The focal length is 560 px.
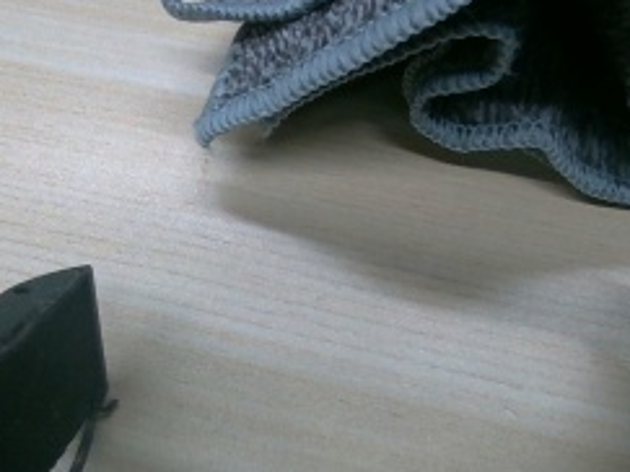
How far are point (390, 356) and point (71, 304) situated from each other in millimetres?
53

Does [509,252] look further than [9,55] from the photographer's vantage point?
No

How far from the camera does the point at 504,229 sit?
11.0cm

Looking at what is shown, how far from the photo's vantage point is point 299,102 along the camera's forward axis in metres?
0.096

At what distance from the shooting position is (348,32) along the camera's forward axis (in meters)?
0.090

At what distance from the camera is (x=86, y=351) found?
0.075 metres

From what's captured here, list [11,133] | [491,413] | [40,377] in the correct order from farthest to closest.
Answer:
1. [11,133]
2. [491,413]
3. [40,377]

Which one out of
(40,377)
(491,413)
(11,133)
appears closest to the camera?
(40,377)

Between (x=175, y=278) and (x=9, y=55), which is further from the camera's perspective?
(x=9, y=55)

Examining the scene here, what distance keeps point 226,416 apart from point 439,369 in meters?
0.037

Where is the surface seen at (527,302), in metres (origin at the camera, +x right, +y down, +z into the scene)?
(0.039, 0.012, 0.103)

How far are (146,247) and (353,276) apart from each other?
0.132ft

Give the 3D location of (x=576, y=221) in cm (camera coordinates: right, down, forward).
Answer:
(5.2, -0.3, 11.1)

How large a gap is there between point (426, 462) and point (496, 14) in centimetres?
7.1

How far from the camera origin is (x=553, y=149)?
0.104m

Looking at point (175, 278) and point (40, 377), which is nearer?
point (40, 377)

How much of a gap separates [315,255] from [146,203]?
36mm

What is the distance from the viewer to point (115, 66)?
0.132m

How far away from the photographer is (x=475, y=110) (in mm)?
106

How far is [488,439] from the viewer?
9.1cm

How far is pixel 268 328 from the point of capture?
0.101 metres

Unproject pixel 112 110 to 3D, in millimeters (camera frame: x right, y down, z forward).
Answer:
(-45, -28, 126)
